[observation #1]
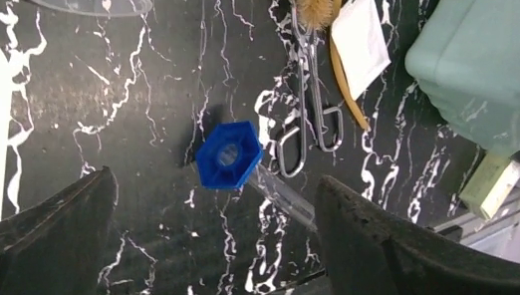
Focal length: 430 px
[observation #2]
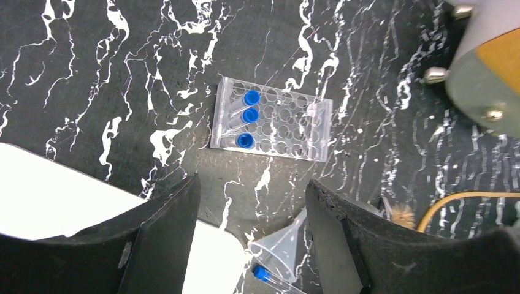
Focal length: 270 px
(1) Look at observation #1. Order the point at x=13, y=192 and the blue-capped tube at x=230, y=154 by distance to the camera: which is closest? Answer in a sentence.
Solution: The point at x=13, y=192 is in front.
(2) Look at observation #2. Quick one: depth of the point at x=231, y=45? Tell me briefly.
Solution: Roughly 316 mm.
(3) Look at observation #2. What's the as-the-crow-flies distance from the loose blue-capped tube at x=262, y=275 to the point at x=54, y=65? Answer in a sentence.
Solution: The distance is about 316 mm.
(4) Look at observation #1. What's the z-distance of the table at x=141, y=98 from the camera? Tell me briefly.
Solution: Roughly 285 mm.
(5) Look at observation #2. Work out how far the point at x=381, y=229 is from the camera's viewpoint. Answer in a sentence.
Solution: It's roughly 78 mm from the lens.
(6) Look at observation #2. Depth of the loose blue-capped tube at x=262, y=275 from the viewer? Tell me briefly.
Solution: 309 mm from the camera.
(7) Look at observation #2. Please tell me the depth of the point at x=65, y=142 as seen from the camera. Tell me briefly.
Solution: About 263 mm.
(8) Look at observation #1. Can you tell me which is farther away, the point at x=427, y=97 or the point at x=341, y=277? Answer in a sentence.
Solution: The point at x=427, y=97 is further.
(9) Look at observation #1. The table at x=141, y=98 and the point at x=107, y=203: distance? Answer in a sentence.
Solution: The distance is about 155 mm.
